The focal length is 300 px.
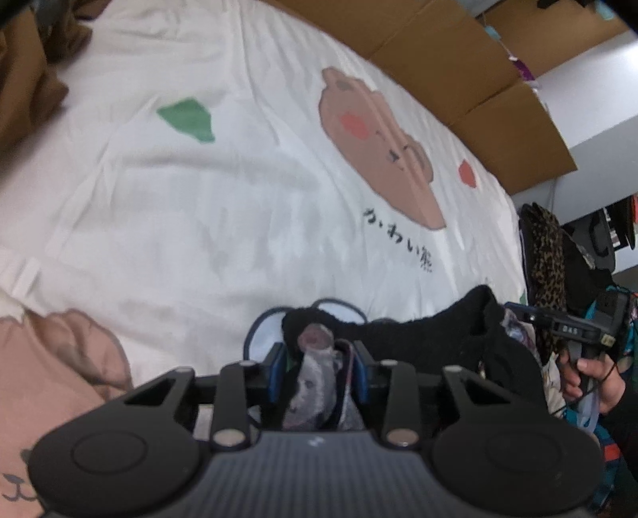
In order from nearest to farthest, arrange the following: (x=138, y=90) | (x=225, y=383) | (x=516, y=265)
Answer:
(x=225, y=383) < (x=138, y=90) < (x=516, y=265)

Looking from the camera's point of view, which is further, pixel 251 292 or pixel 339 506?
pixel 251 292

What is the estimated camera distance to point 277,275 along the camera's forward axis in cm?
18.8

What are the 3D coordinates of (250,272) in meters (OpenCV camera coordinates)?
(-0.040, -0.003, 0.178)

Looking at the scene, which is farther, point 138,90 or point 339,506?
point 138,90

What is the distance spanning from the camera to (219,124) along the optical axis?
0.636 ft

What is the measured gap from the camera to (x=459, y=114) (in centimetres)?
40.9

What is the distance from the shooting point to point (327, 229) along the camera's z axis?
223mm

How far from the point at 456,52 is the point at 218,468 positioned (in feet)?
1.834

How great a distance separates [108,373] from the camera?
0.114m

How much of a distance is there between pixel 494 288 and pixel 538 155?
278 mm

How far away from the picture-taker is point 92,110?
13.6 cm

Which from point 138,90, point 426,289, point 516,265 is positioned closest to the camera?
point 138,90

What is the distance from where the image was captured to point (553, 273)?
415 millimetres

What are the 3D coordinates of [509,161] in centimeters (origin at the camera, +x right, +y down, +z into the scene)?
(36.2, -21.6, 42.5)

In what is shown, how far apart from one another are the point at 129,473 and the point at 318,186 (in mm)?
226

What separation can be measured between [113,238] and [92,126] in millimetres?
91

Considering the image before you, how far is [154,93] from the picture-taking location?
0.549 ft

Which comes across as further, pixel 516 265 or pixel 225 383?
pixel 516 265

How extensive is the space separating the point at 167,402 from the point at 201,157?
168 mm

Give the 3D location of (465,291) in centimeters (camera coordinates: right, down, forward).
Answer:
(18.2, 1.6, 31.9)

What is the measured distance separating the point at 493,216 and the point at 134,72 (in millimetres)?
566

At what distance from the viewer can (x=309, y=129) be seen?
0.246 metres
